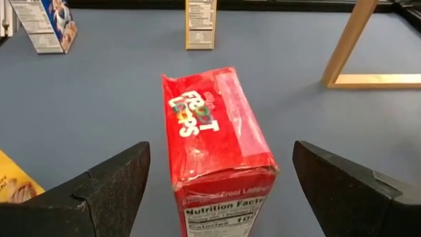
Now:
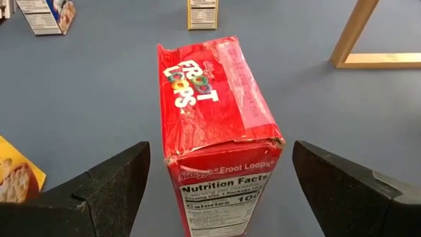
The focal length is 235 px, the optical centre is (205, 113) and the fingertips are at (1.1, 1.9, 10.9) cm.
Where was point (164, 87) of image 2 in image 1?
[170, 117]
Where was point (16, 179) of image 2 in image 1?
[19, 198]
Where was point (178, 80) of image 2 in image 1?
[182, 111]
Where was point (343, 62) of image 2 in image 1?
[333, 83]
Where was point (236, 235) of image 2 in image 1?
out of view
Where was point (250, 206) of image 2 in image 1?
[247, 226]
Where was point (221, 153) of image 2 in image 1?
[222, 179]
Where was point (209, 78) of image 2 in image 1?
[210, 109]
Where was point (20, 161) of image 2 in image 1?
[24, 180]
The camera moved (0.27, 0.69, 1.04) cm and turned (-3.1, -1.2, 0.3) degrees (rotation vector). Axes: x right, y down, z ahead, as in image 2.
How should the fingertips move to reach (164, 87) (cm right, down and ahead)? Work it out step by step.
In image 1: (170, 117)
Lens distortion: small
With the camera's turn undone = (170, 117) rotated by (3.1, 1.2, -0.3) degrees = (175, 104)
Parallax in y = 104 - 87 = 17 px
Pixels from centre = 104 - 113 = -9 px
Depth = (focal length * move down - pixels from centre * move ahead) / parallax = (235 * 0.69 - (-9) * 1.04) / 17 = (162.15 - (-9.36)) / 17 = 171.51 / 17 = 10.1 cm
Right of the camera = (x - centre x) * depth / focal length = (164 - 205) * 10.1 / 235 = -1.8 cm
Down from the camera = (y - centre y) * depth / focal length = (87 - 113) * 10.1 / 235 = -1.1 cm
Offset = (right, down, depth) - fingertips = (-1.8, -1.1, 10.1) - (1.1, 1.9, 10.9) = (-2.9, -3.0, -0.8) cm
Would the fingertips close on that exact spot? no
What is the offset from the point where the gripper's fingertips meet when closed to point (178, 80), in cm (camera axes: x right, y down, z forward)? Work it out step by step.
In image 1: (182, 111)
Lens distortion: small
With the camera's turn undone = (182, 111) rotated by (3.1, 1.2, -0.3) degrees = (187, 98)
Parallax in y = 98 - 80 = 18 px
Pixels from centre = 98 - 113 = -15 px
Depth = (focal length * move down - pixels from centre * move ahead) / parallax = (235 * 0.69 - (-15) * 1.04) / 18 = (162.15 - (-15.6)) / 18 = 177.75 / 18 = 9.9 cm
Right of the camera = (x - centre x) * depth / focal length = (178 - 205) * 9.9 / 235 = -1.1 cm
Down from the camera = (y - centre y) * depth / focal length = (80 - 113) * 9.9 / 235 = -1.4 cm
Offset = (right, down, depth) - fingertips = (-1.1, -1.4, 9.9) - (1.1, 1.9, 10.9) = (-2.2, -3.3, -1.0) cm
Would the fingertips close on that exact spot? no
